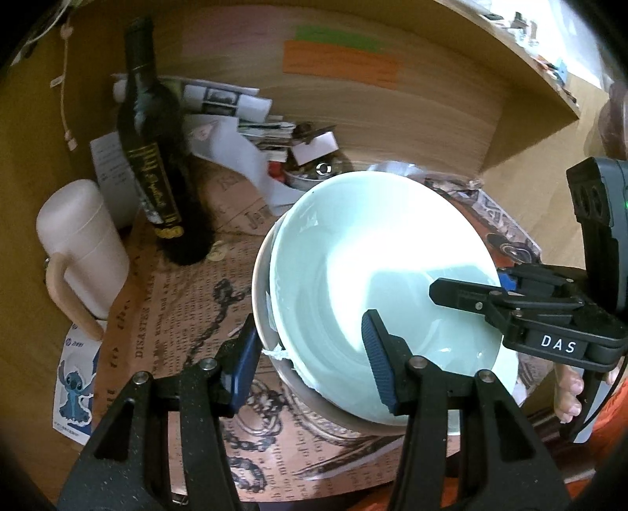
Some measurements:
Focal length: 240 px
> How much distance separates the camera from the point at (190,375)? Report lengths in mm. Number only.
65
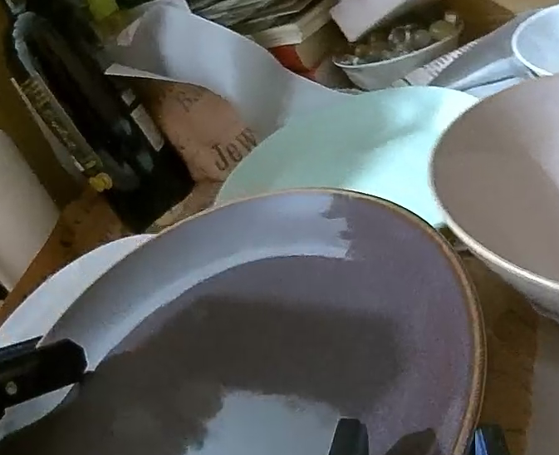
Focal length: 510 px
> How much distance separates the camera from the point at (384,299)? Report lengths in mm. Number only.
164
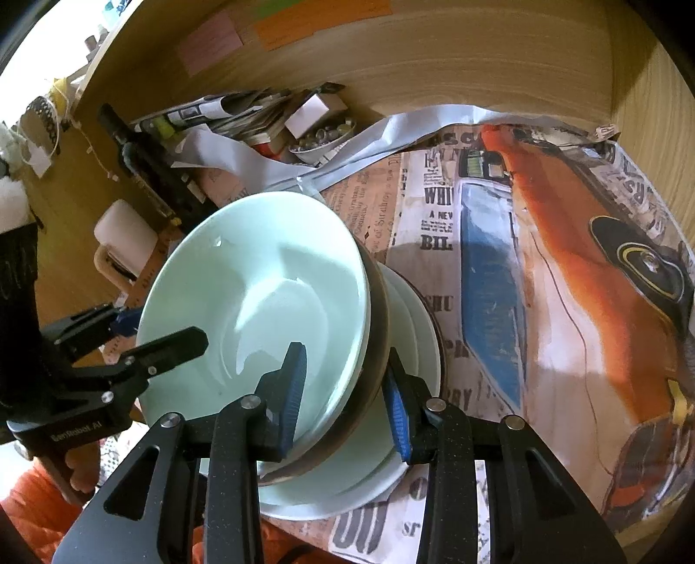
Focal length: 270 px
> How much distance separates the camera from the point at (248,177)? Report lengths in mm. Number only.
328
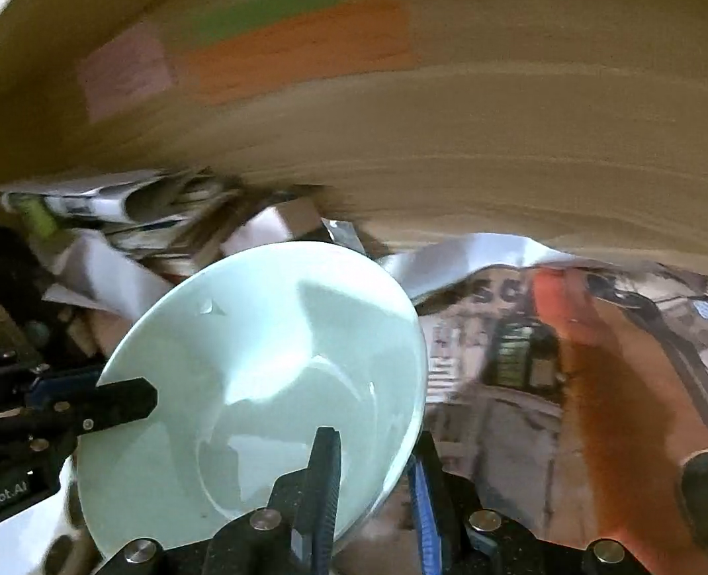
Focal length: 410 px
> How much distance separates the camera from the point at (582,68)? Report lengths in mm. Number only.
225
